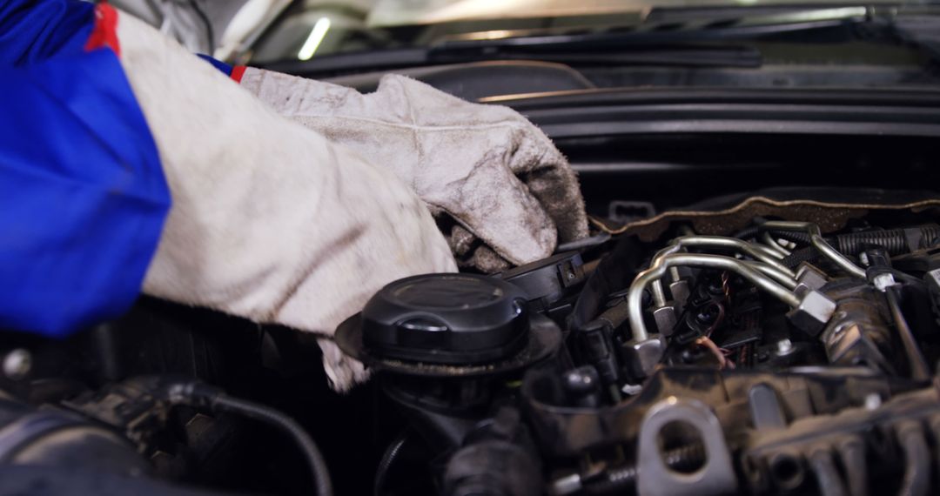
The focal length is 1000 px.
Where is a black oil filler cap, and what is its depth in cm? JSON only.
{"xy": [446, 318], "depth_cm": 56.6}
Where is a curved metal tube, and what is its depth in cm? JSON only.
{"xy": [702, 263], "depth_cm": 70.0}
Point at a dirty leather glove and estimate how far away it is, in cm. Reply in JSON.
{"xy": [267, 205], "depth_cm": 60.9}
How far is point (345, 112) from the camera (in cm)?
81.7
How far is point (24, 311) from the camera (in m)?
0.519
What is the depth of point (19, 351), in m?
0.542
